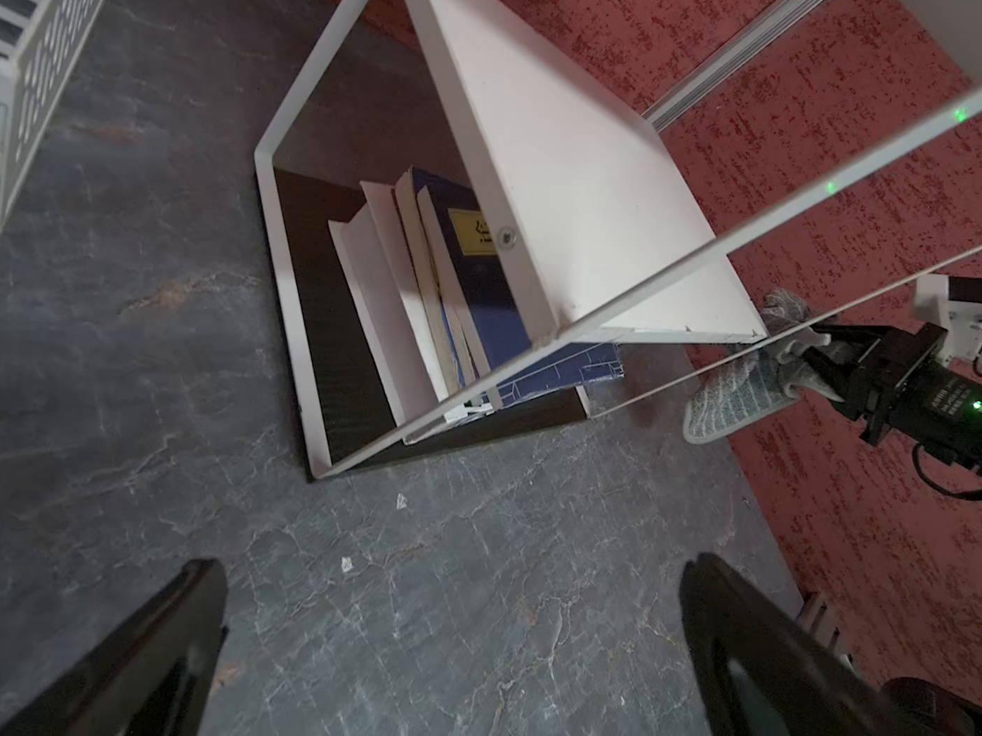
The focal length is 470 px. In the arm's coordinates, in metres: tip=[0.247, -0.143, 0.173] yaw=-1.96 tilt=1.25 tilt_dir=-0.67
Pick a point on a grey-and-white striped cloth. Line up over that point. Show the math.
Grey-and-white striped cloth: pixel (725, 399)
Where the gripper would land: (192, 651)
Error right in the image ≈ 0.390 m
Error up in the image ≈ 0.202 m
Image right, in the arm's axes = (cos(yaw), sin(yaw)) = (cos(-1.96), sin(-1.96)) = (-0.379, -0.925)
Image up, in the arm's axes = (-sin(yaw), cos(yaw)) = (0.925, -0.379)
Move = error right × image right + error up × image up = 0.390 × (-0.379, -0.925) + 0.202 × (0.925, -0.379) = (0.039, -0.437) m
New position = tip + move = (0.247, -0.143) + (0.039, -0.437) = (0.286, -0.580) m
Distance to move = √(0.039² + (-0.437)²) = 0.439 m
Lined up before the move (within 0.02 m)? 0.439 ≥ 0.02, so no
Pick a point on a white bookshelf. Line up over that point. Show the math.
White bookshelf: pixel (579, 185)
Where the gripper would land: (192, 651)
Error right in the image ≈ 0.066 m
Error up in the image ≈ 0.162 m
Image right, in the arm's axes = (cos(yaw), sin(yaw)) = (cos(-1.96), sin(-1.96)) = (-0.379, -0.925)
Image up, in the arm's axes = (-sin(yaw), cos(yaw)) = (0.925, -0.379)
Move = error right × image right + error up × image up = 0.066 × (-0.379, -0.925) + 0.162 × (0.925, -0.379) = (0.125, -0.122) m
New position = tip + move = (0.247, -0.143) + (0.125, -0.122) = (0.372, -0.265) m
Distance to move = √(0.125² + (-0.122)²) = 0.175 m
Lined up before the move (within 0.02 m)? 0.175 ≥ 0.02, so no
